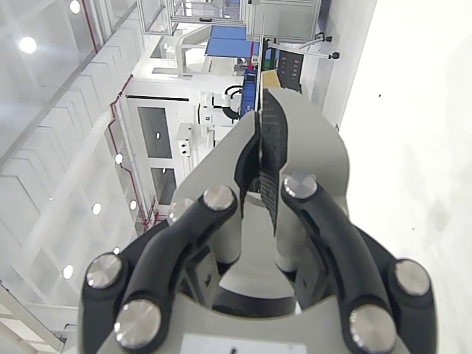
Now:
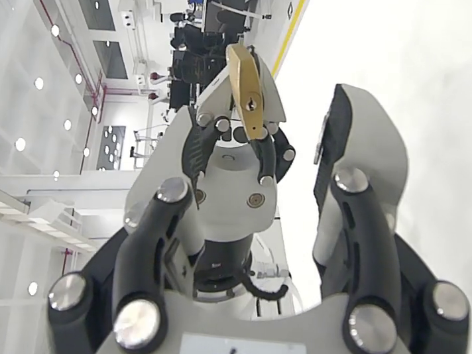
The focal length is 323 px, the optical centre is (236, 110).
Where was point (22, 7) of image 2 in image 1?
[94, 137]
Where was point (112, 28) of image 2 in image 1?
[169, 155]
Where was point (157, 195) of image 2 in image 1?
moved
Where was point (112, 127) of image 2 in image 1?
hidden
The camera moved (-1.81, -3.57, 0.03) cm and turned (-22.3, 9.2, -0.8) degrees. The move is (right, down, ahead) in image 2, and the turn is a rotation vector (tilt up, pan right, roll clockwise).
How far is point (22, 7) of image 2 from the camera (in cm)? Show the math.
In image 1: (94, 137)
Lens distortion: too large to triangulate
Depth ≈ 511.0 cm
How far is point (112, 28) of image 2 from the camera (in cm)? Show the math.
In image 1: (169, 155)
Lens distortion: small
Without the rotation = (169, 155) rotated by (22.3, -9.2, 0.8) degrees = (110, 25)
Shift in y = 25 − 28 = -3 px, too small to triangulate
Depth ≈ 673.0 cm
